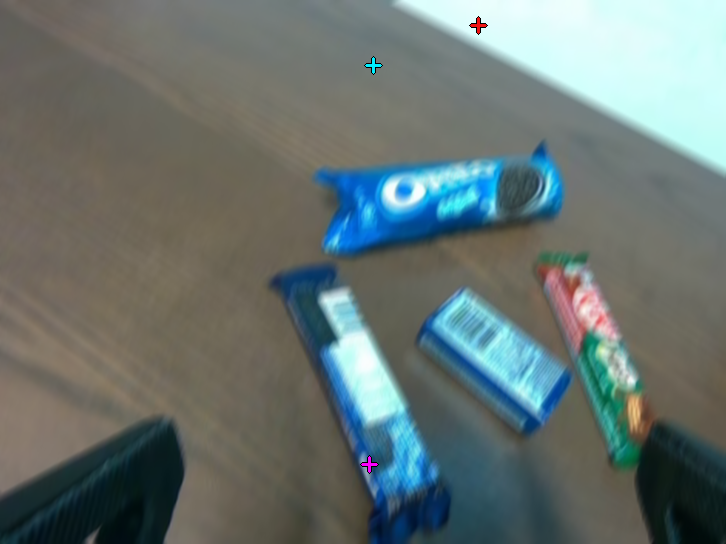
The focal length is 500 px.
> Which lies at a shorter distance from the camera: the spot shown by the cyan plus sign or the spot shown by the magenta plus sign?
The spot shown by the magenta plus sign.
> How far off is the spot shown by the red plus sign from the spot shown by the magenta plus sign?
54.4 cm.
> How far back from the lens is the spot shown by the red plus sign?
58.0 cm.
